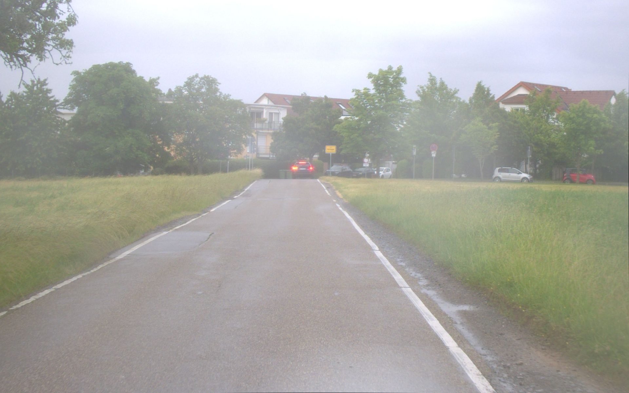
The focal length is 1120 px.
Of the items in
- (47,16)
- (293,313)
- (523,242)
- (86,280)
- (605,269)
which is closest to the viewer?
(293,313)

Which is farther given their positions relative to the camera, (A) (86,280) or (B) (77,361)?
(A) (86,280)

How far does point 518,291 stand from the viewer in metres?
12.2

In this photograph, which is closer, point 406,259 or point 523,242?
point 523,242

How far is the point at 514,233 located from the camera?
16573 millimetres

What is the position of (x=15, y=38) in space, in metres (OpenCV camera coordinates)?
(-4.72, -2.44, 17.86)

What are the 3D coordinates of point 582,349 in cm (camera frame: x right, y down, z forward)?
(219, 126, 910)

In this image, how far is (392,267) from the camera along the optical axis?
16.5 metres

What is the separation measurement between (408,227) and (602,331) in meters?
15.1

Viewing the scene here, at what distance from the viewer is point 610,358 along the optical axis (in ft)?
27.6

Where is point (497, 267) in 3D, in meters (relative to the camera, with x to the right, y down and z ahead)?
(2.31, 0.93, 14.03)

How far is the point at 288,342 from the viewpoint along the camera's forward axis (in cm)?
960

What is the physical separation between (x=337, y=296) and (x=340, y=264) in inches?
154

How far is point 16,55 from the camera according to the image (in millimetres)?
19313

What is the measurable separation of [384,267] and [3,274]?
6270 millimetres

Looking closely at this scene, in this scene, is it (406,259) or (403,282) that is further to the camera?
(406,259)

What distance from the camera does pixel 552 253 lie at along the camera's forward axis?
14348 millimetres

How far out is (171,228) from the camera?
86.3 ft

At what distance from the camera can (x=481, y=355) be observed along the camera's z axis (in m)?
9.49

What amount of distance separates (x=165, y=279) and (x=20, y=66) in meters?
7.04

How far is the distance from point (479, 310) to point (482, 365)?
351 centimetres

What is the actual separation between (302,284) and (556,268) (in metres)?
3.27

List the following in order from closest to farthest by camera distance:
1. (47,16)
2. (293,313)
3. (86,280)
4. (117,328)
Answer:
(117,328) < (293,313) < (86,280) < (47,16)
